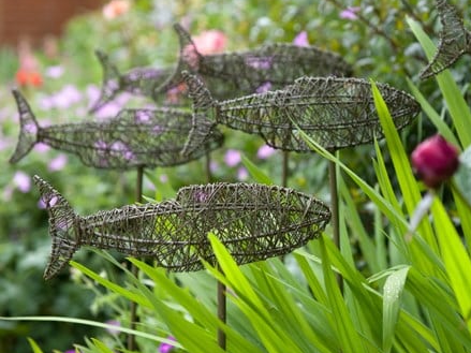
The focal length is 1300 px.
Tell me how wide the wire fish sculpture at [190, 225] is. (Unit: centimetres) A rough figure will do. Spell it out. nine centimetres
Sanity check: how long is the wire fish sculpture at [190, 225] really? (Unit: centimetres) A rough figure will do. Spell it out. thirty centimetres
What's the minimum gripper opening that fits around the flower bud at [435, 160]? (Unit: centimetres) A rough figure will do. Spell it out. four centimetres
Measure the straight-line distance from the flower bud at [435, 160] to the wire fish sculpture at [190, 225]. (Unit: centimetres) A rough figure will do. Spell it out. forty-two centimetres
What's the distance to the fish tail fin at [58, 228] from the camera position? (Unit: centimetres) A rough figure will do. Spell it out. one hundred thirty-six centimetres
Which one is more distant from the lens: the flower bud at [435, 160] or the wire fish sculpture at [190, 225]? the wire fish sculpture
